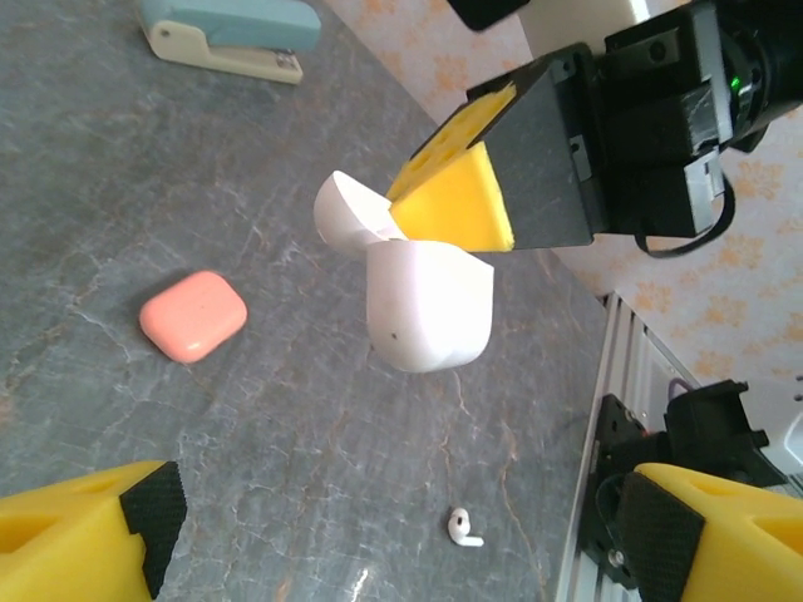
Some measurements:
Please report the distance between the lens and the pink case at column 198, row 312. 291 millimeters from the camera.
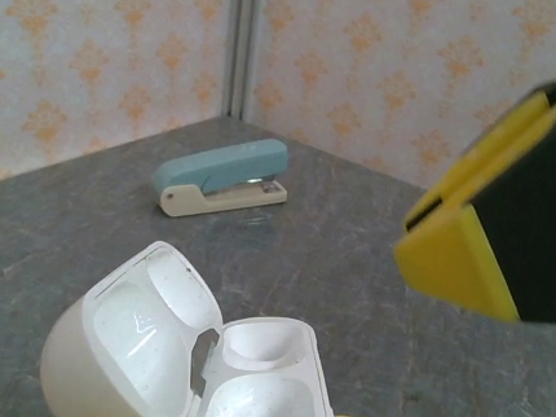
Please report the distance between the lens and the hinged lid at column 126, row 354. 63 millimeters from the camera.
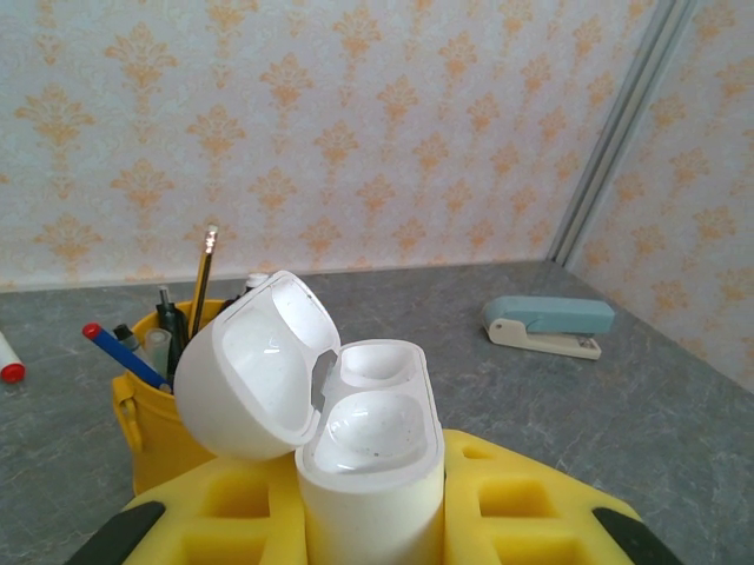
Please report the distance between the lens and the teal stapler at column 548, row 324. 542 millimeters from the camera.
